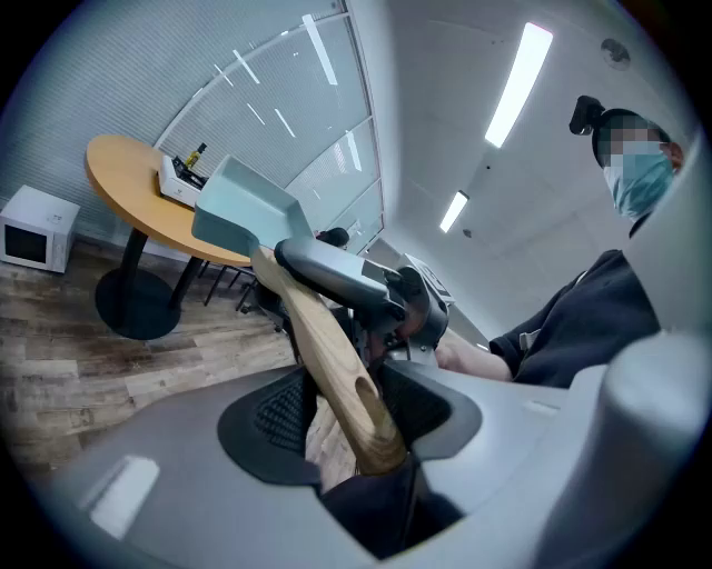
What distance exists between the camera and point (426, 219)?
3.355m

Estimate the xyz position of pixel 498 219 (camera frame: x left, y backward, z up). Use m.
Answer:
(-2.474, -2.255, 1.089)

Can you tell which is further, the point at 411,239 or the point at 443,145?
the point at 411,239

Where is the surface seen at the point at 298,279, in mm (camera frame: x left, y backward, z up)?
(33, -96, 2)

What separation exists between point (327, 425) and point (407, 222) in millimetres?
4039

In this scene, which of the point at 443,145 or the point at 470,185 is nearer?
the point at 443,145

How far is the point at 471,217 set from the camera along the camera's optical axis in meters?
2.627

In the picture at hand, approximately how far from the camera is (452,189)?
2.431 metres

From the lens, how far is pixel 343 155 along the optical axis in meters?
1.563

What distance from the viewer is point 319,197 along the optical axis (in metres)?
1.841

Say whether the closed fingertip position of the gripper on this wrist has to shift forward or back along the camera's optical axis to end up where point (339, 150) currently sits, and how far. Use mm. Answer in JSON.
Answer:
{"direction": "forward", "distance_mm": 1376}

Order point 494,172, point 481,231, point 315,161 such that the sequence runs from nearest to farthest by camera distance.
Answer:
point 315,161, point 494,172, point 481,231

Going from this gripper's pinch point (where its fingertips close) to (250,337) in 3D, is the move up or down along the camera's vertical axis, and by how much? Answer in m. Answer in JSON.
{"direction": "down", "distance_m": 0.399}

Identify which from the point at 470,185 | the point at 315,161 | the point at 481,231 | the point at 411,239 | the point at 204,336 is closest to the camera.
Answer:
the point at 204,336

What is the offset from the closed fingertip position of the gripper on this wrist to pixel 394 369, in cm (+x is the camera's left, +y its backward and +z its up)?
(-1.3, 2.9, 0.8)

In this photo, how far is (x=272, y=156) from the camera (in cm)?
108.9

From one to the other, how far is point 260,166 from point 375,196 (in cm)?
199.6

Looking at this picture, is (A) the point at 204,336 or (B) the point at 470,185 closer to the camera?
(A) the point at 204,336

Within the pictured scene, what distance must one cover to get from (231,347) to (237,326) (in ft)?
0.750

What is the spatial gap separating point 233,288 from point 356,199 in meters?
2.024

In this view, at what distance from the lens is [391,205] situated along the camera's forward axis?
327.0 centimetres

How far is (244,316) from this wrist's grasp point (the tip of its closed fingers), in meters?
1.599

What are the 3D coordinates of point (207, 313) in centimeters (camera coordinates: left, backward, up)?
(110.8, -101.6, -23.6)

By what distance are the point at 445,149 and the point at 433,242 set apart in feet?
7.056

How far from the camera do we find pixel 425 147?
2059mm

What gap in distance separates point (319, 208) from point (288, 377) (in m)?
2.188

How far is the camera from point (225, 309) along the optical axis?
1.204 m
